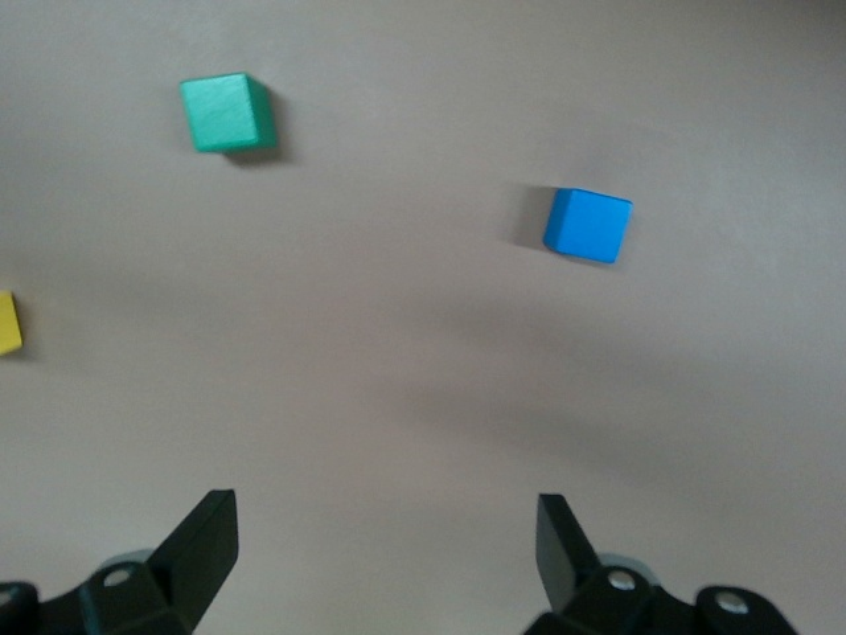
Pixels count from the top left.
Question: After trading the spots of the green cube located at (228, 106) and the blue cube located at (588, 221), which way would the green cube located at (228, 106) have moved in the picture, left or right?
Answer: Right

Question: Picture this frame reflected across its horizontal center line. On which side of the blue cube located at (588, 221), right or left, does the yellow cube located at (9, 330) land?
Answer: Left

Question: If you stood in front of the camera facing into its lens, which hand would be on the side of the green cube located at (228, 106): left or right?
Answer: Right

